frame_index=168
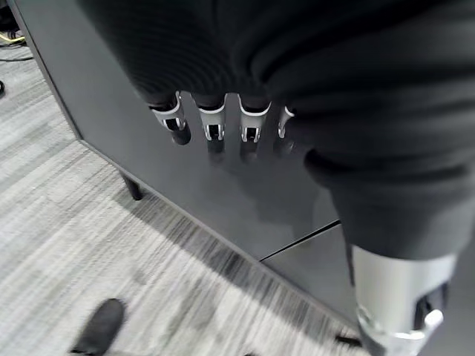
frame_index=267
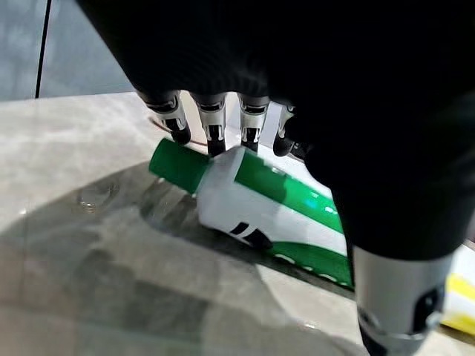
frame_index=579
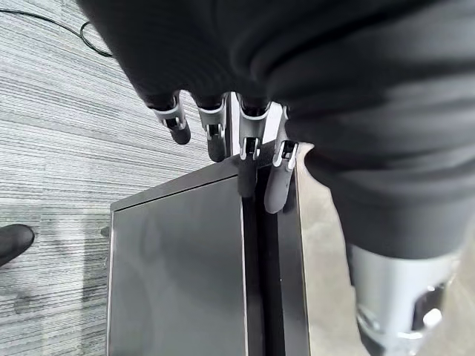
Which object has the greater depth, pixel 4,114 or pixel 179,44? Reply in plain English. Pixel 4,114 is deeper.
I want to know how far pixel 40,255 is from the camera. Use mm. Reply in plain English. About 536 millimetres.
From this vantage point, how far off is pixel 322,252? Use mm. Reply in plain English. 138 millimetres, roughly.
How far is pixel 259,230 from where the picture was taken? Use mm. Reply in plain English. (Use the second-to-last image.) Somewhere near 144 millimetres.
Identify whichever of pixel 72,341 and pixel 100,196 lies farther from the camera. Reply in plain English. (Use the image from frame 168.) That would be pixel 100,196.
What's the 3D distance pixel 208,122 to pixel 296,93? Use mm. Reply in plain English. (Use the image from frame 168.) That's roughly 104 millimetres.
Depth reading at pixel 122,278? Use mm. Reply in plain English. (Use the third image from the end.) 591 millimetres or so.
